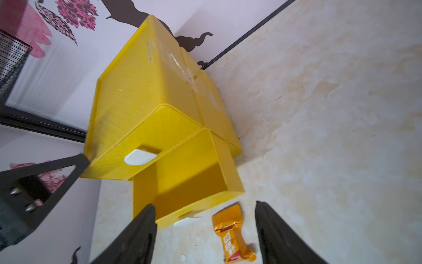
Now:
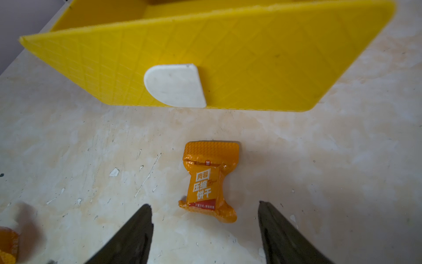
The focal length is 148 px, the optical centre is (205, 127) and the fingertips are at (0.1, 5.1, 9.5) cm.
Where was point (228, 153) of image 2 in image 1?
[234, 214]
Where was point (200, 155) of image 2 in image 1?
[221, 223]
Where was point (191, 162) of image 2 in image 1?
[219, 230]
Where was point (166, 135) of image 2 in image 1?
[199, 217]
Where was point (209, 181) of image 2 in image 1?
[231, 240]
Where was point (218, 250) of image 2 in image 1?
out of view
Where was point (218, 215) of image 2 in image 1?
[245, 259]
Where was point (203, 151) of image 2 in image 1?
[222, 219]
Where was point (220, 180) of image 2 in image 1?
[238, 235]
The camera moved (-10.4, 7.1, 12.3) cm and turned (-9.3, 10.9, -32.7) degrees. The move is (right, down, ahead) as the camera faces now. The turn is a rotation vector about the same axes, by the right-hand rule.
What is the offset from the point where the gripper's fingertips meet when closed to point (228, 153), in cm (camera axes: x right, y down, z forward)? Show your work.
Match in image 1: (234, 214)
Lens distortion: small, but non-square pixels can throw off triangulation
Depth by eye ~ 17.8 cm
Right of the camera = (x - centre x) * depth / focal length = (228 - 205) * 17.8 / 148 = 2.8 cm
Down from the camera = (y - centre y) * depth / focal length = (153 - 127) * 17.8 / 148 = 3.1 cm
Offset = (right, down, depth) - fingertips = (2.8, 3.1, 17.8) - (0.1, 5.1, 9.5) = (2.7, -2.0, 8.3) cm
Is that point where the fingertips would close? no
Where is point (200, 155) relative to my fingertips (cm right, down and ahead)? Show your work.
Match in image 1: (221, 223)
Lens distortion: small, but non-square pixels can throw off triangulation
Depth by eye ~ 18.2 cm
Right of the camera ~ -0.7 cm
Down from the camera ~ 3.3 cm
Offset = (right, down, depth) - fingertips = (-0.7, 3.3, 18.2) - (0.1, 5.1, 9.5) = (-0.8, -1.8, 8.7) cm
Is that point where the fingertips would close? no
